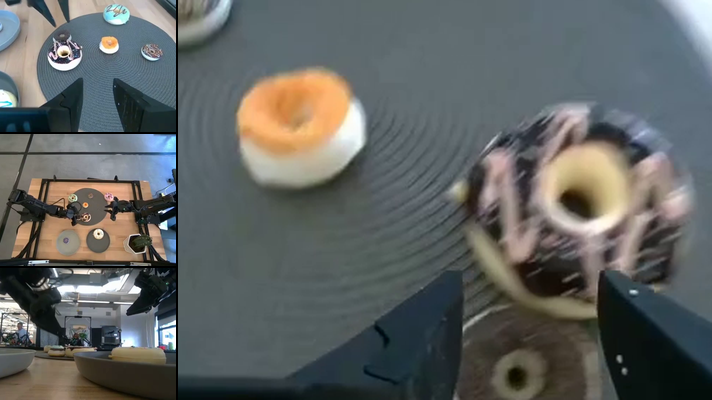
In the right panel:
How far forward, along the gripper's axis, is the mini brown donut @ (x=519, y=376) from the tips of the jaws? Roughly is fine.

About 30 mm

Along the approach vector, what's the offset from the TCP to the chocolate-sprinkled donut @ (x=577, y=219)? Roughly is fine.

About 50 mm

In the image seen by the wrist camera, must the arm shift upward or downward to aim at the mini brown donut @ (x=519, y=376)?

Down

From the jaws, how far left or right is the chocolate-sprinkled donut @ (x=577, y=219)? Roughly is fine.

Right: 24 mm

